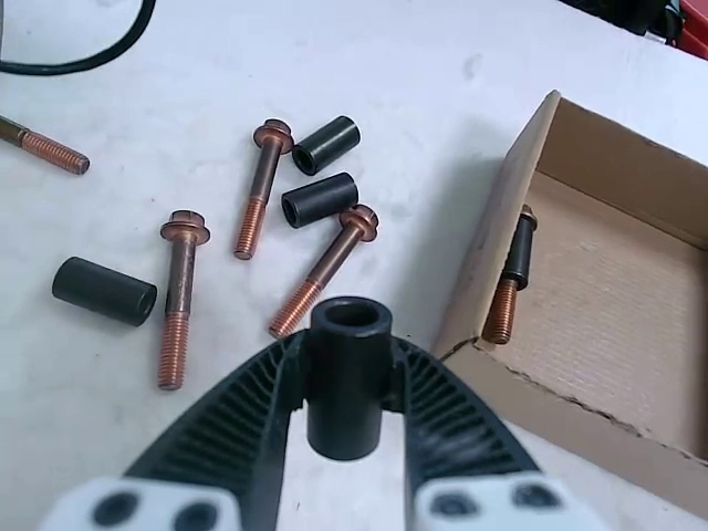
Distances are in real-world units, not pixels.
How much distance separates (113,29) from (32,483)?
236 mm

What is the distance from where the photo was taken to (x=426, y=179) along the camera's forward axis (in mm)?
280

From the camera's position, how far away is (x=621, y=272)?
275 millimetres

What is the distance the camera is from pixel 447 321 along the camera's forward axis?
0.743 ft

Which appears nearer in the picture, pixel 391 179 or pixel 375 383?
pixel 375 383

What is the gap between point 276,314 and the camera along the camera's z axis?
0.22 m

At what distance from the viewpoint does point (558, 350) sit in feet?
0.80

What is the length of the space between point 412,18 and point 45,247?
27.0 centimetres

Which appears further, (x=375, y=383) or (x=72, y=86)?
(x=72, y=86)

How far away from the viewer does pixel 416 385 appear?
108mm

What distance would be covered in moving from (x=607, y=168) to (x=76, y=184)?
0.889 feet

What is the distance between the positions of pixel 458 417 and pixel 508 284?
0.15 metres

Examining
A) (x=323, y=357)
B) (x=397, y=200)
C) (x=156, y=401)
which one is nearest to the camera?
(x=323, y=357)

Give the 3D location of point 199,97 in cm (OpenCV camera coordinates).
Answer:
(-8.9, -9.1, 27.2)

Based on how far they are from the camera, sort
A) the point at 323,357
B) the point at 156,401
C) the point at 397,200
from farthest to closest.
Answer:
the point at 397,200, the point at 156,401, the point at 323,357

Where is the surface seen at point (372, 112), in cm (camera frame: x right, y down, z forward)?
(0.5, -9.0, 29.4)

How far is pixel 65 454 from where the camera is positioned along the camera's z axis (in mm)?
180

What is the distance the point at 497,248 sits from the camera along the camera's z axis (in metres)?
0.20

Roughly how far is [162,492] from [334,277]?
16.6 centimetres

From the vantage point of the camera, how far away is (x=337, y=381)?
0.12m

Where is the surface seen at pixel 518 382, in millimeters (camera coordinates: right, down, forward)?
(57, 43, 186)

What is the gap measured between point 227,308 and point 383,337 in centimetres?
11.8

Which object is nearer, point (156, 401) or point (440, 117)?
point (156, 401)
